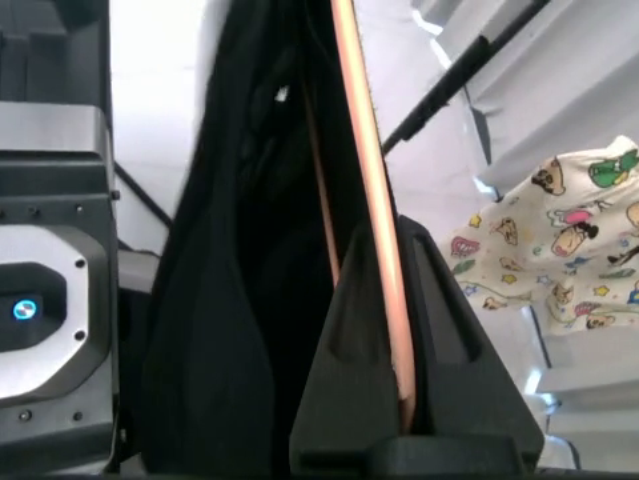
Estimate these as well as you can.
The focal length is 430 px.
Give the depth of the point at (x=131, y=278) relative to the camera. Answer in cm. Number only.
84.4
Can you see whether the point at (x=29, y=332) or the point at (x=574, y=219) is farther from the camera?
point at (x=574, y=219)
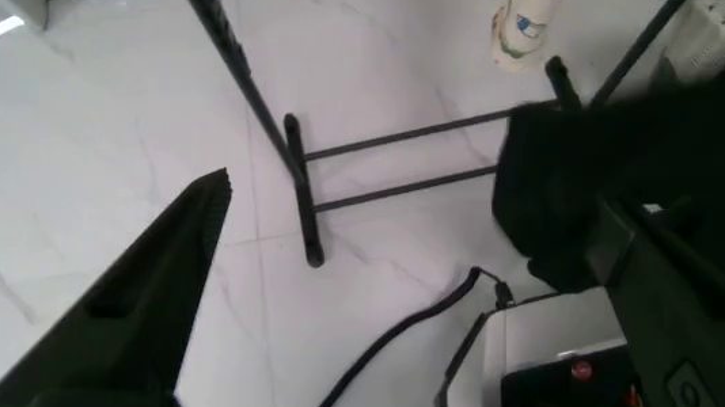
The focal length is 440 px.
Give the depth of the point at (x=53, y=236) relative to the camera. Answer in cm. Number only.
107.6
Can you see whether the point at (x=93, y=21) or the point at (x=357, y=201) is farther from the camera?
point at (x=93, y=21)
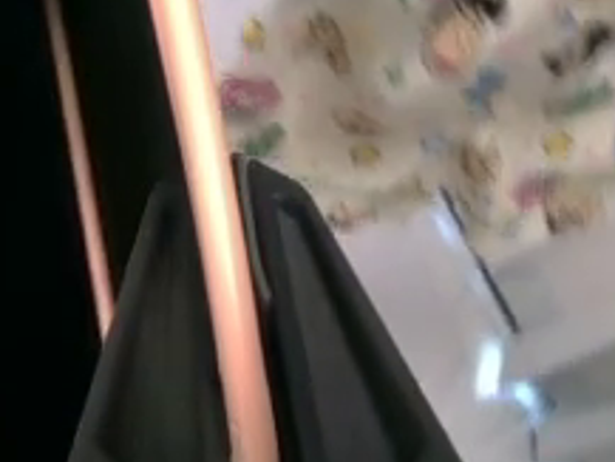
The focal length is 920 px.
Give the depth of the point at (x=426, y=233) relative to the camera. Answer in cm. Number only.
162.9
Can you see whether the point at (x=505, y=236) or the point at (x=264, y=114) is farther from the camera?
point at (x=505, y=236)
